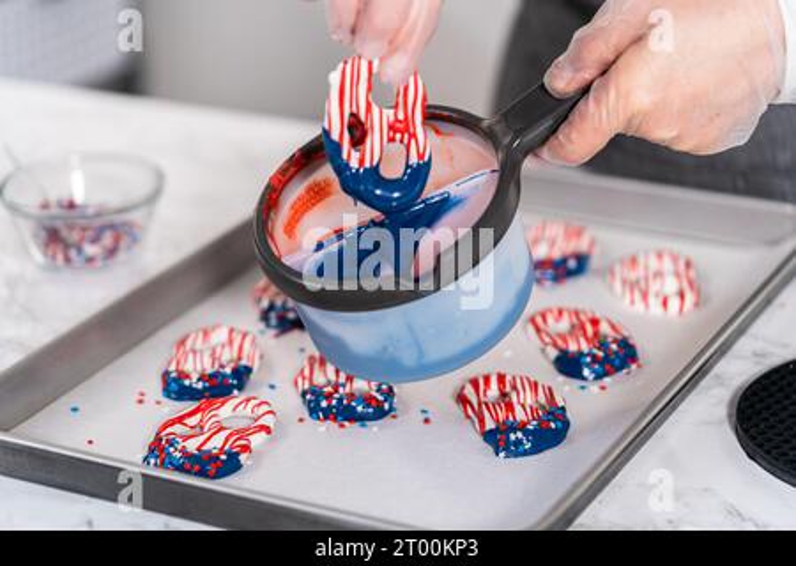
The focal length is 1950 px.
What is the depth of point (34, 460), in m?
0.954
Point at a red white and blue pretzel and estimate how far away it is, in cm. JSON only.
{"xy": [211, 437], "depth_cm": 99.0}
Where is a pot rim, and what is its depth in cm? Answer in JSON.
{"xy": [448, 255], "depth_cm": 91.8}
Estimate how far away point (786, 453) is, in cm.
95.9
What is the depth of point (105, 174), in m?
1.261
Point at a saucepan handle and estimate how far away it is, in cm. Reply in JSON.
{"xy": [529, 122], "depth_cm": 97.8}
